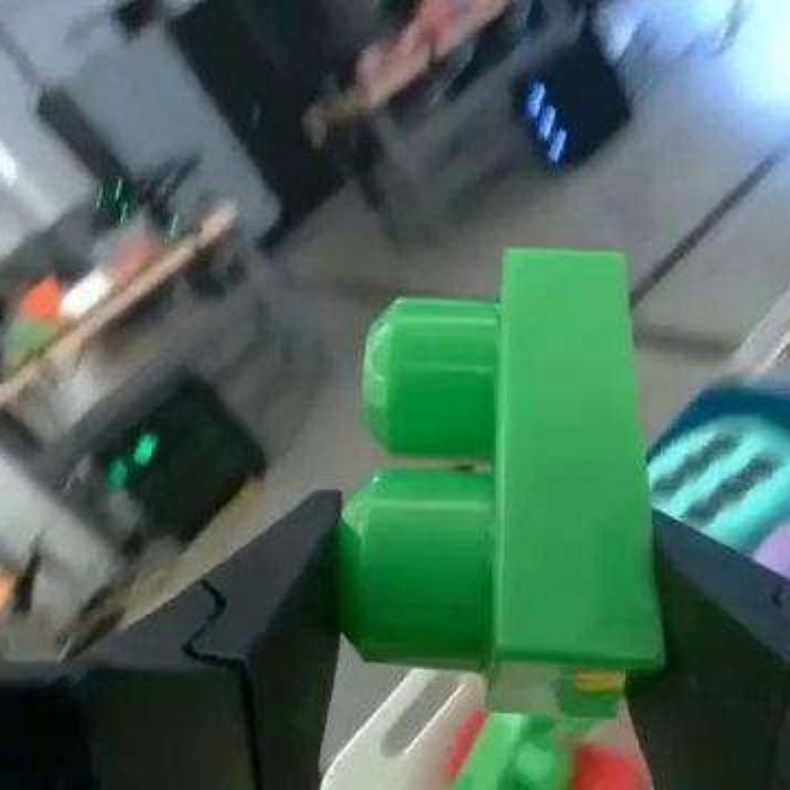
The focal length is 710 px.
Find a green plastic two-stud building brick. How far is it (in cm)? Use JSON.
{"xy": [497, 582], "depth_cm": 8.2}
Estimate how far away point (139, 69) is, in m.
3.625
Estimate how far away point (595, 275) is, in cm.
10.4
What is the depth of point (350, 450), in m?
2.636
